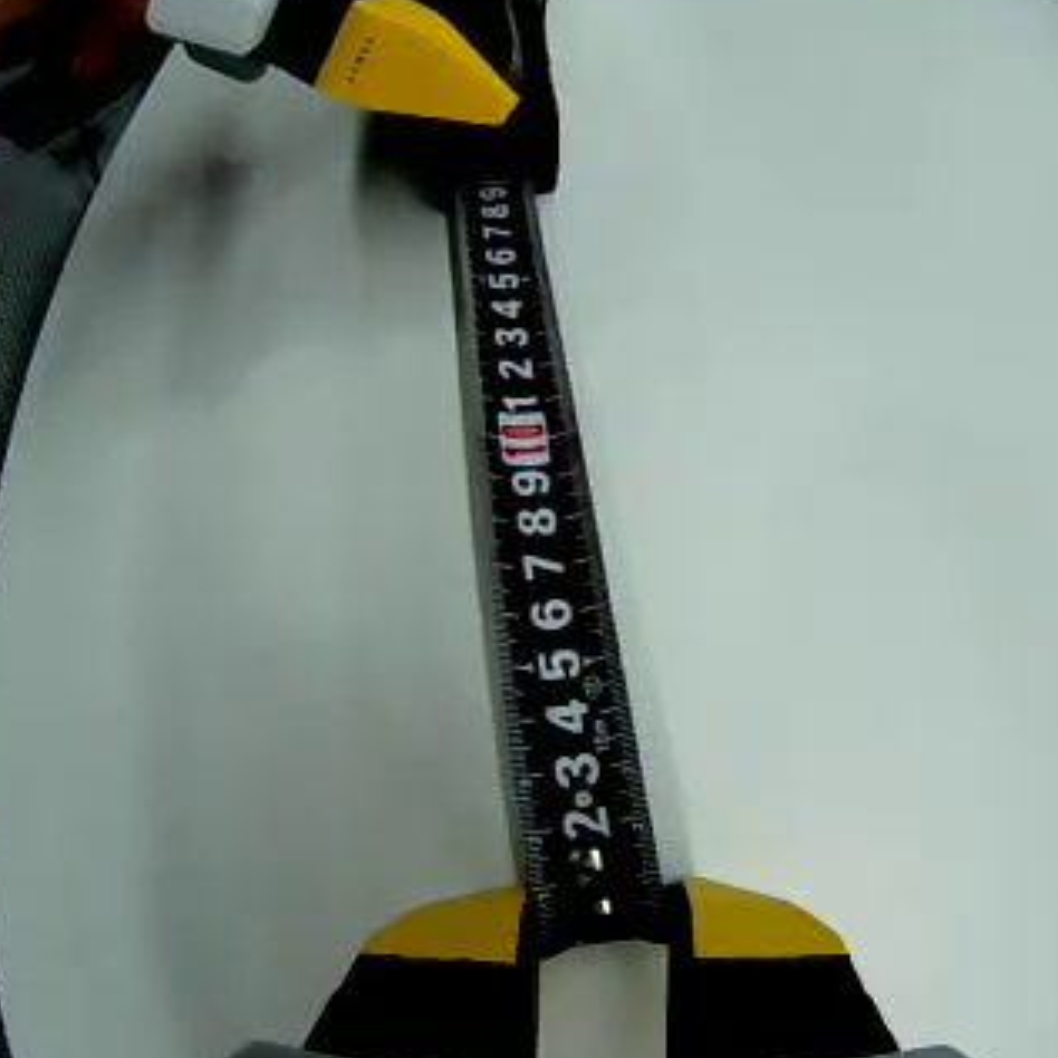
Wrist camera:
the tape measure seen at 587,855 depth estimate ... 0.108m
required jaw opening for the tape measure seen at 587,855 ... 0.022m
